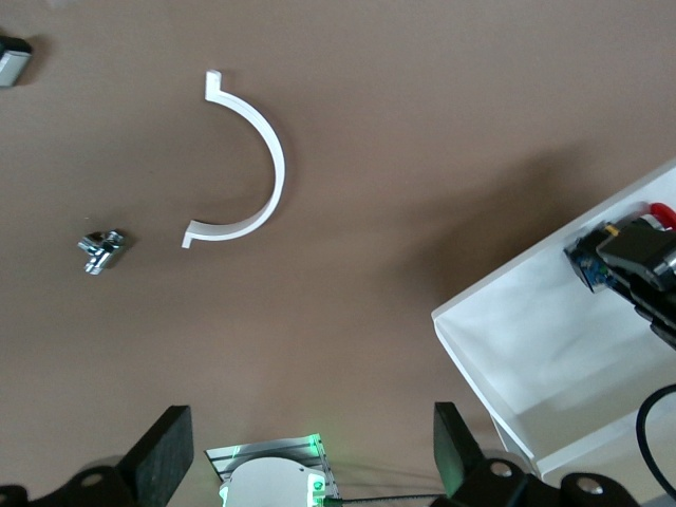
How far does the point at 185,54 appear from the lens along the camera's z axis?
0.387 meters

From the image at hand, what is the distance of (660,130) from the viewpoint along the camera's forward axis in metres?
0.440

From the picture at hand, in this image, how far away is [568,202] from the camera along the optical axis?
1.570 ft

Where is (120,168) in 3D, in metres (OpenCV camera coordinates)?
(-0.238, -0.097, 0.439)

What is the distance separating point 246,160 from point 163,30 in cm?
13.9

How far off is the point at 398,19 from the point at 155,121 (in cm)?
26.0

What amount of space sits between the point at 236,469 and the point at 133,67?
63.4 centimetres

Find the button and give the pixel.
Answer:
(663,216)

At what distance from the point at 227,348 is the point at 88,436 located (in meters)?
0.307

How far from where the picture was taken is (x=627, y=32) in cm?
39.2

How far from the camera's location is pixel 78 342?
21.86 inches

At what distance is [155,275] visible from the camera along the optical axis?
0.506 meters

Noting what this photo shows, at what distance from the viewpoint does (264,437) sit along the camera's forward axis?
0.669m

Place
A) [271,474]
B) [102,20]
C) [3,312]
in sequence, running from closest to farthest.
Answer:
[102,20] → [3,312] → [271,474]

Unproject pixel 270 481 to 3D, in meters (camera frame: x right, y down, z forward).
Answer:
(-0.114, 0.360, 0.657)

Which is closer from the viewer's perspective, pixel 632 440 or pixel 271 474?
pixel 632 440

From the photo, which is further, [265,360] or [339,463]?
[339,463]

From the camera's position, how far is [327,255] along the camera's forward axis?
1.648 ft
